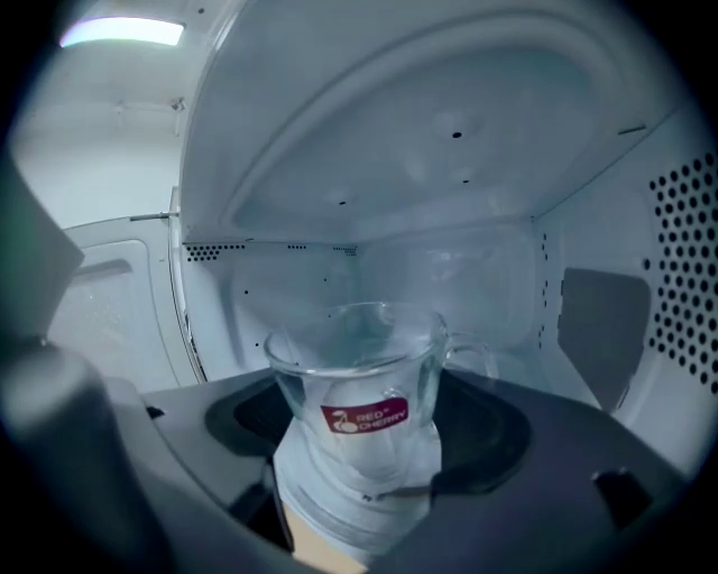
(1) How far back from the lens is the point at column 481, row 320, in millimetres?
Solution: 204 millimetres
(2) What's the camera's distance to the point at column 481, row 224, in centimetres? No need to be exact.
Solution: 18 centimetres
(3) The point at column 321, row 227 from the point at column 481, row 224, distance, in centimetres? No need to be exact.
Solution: 20 centimetres
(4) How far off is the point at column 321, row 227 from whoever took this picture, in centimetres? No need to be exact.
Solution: 19 centimetres
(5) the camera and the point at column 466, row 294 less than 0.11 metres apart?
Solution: nope
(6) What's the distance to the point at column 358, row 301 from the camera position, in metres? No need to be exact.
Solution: 0.32 metres
